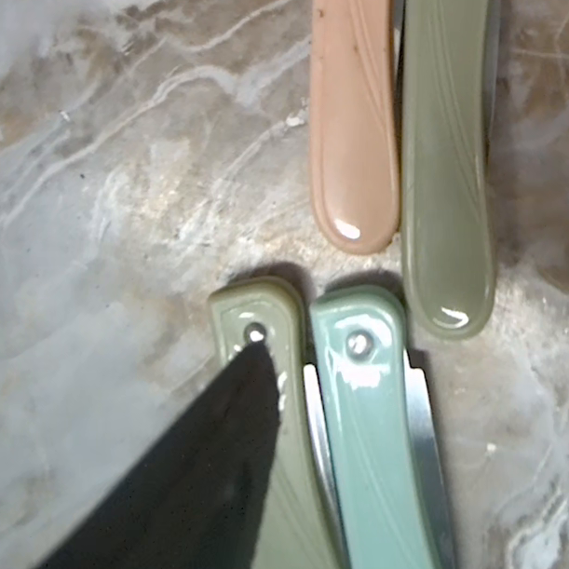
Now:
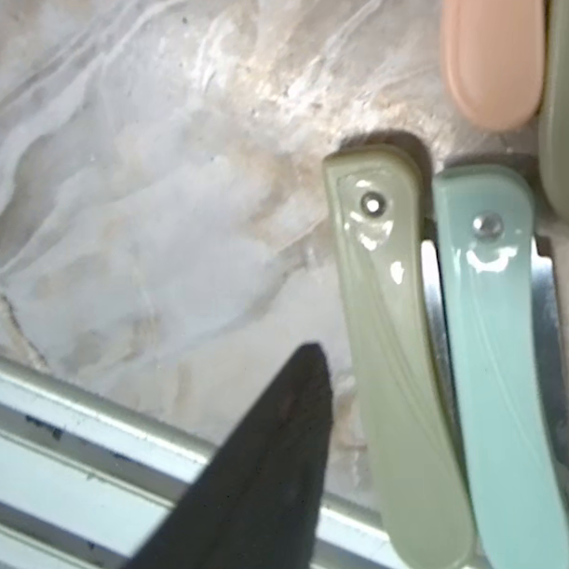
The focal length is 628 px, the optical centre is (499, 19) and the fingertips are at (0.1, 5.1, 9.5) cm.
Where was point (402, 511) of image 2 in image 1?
out of view
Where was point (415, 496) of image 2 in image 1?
out of view
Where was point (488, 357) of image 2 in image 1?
[368, 474]
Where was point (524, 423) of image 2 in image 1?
[407, 539]
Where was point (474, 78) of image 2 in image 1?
[340, 209]
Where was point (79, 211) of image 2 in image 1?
out of view
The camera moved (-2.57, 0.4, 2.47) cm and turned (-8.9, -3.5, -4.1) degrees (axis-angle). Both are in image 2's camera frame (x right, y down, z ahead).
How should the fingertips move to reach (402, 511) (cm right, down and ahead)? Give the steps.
Match in image 1: out of view, so can't triangulate
Depth by eye ≈ 15.3 cm
Right of the camera ≈ -2.4 cm
Down from the camera ≈ 11.2 cm
Offset = (right, down, depth) - fingertips = (-2.4, 11.2, 15.3) - (0.1, 5.1, 9.5) = (-2.5, 6.1, 5.8) cm
Between the fingers? no
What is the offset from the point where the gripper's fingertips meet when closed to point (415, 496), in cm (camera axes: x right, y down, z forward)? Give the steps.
Match in image 1: out of view, so can't triangulate
Depth by eye ≈ 15.2 cm
Right of the camera ≈ -2.0 cm
Down from the camera ≈ 10.8 cm
Offset = (right, down, depth) - fingertips = (-2.0, 10.8, 15.2) - (0.1, 5.1, 9.5) = (-2.1, 5.7, 5.7) cm
Between the fingers? no
